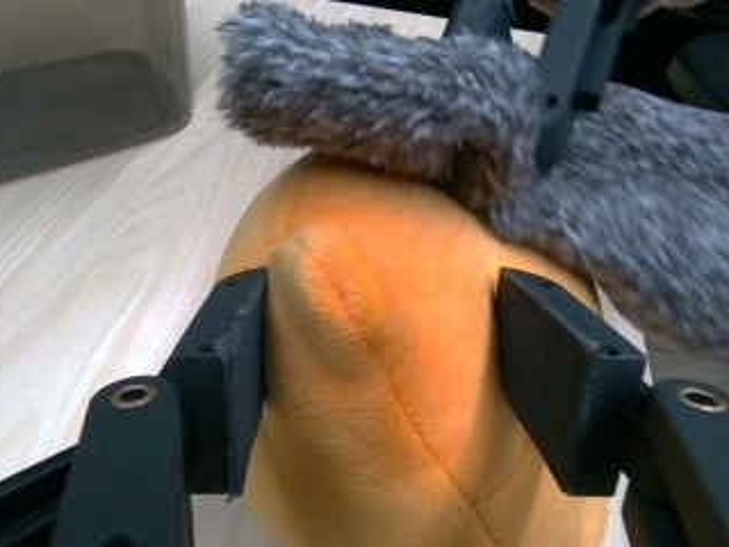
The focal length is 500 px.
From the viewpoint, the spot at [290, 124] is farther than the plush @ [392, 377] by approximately 3 cm.
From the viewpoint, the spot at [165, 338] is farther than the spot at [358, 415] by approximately 12 cm.
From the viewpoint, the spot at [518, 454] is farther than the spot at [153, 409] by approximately 3 cm.
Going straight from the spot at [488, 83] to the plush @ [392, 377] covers 6 cm.
